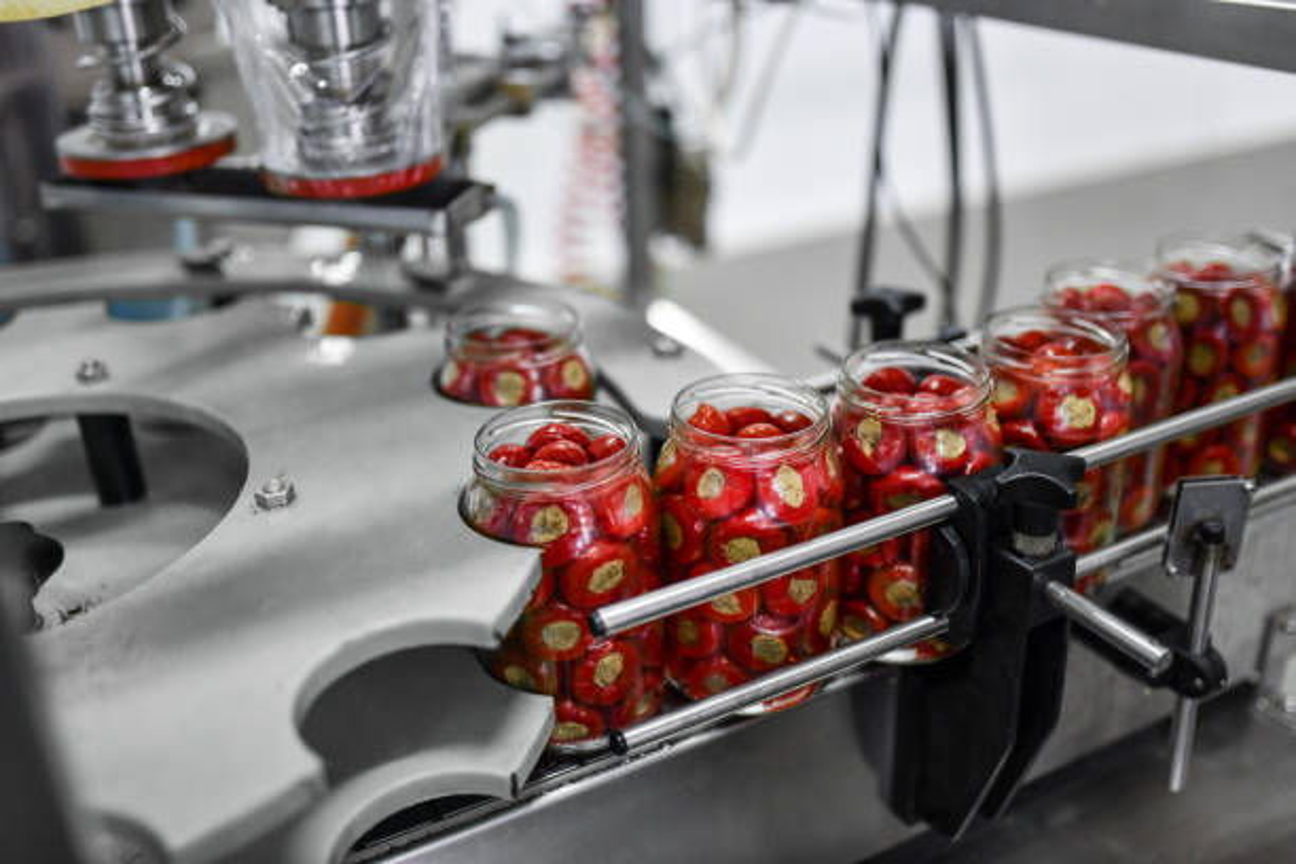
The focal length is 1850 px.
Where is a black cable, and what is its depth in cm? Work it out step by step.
Location: (954, 172)
Edge pixels: (949, 15), (949, 329)
Size in pixels = 329 - 15 = 314 px
True size: about 20.9 cm
Distance = focal length * true size / size in pixels = 1850 * 20.9 / 314 = 123.1 cm
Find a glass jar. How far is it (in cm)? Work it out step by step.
Location: (581, 560)
Edge pixels: (547, 403), (602, 742)
Size in pixels = sqrt((602 - 547)^2 + (742 - 403)^2) = 343 px
True size: about 12.9 cm
Distance = focal length * true size / size in pixels = 1850 * 12.9 / 343 = 69.6 cm
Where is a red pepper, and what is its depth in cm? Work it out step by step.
Location: (555, 528)
Edge pixels: (513, 524), (596, 532)
Size in pixels = sqrt((596 - 513)^2 + (532 - 524)^2) = 83 px
True size: about 3.1 cm
Distance = focal length * true size / size in pixels = 1850 * 3.1 / 83 = 69.1 cm
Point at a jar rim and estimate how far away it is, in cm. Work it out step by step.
Location: (553, 477)
Edge pixels: (473, 456), (638, 439)
Size in pixels = sqrt((638 - 473)^2 + (456 - 439)^2) = 166 px
True size: about 6.4 cm
Distance = focal length * true size / size in pixels = 1850 * 6.4 / 166 = 71.3 cm
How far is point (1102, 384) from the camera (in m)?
0.765
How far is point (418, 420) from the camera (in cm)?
78.6
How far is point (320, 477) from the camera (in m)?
0.738
